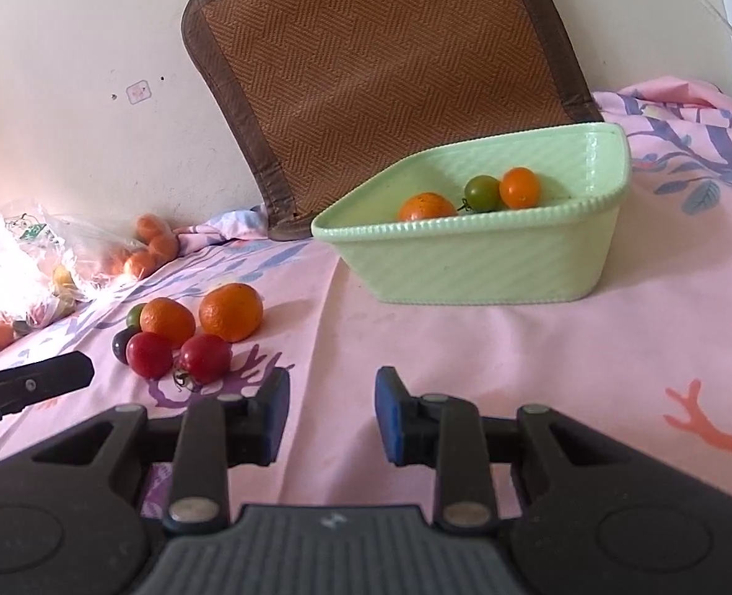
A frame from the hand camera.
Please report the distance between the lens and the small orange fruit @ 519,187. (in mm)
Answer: Close to 296 mm.
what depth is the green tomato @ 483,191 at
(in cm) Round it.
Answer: It's about 32 cm away.
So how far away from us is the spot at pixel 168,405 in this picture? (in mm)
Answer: Around 232 mm.
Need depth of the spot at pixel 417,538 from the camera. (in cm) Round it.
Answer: 5 cm.
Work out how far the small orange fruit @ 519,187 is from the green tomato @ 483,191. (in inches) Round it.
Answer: approx 1 in
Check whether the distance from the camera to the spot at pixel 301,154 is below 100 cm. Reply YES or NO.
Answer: YES
